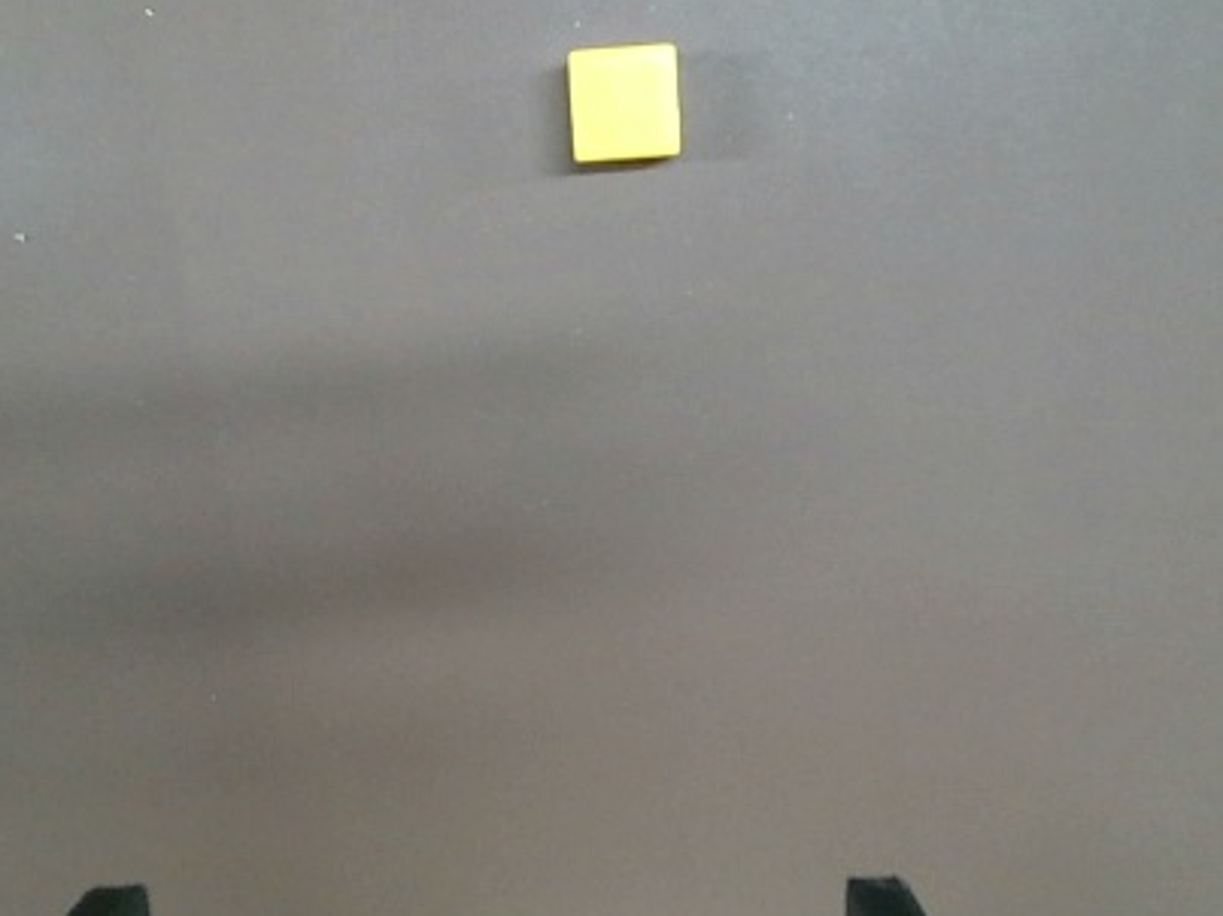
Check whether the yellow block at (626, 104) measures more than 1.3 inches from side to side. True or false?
True
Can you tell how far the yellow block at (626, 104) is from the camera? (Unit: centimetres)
55.3 centimetres
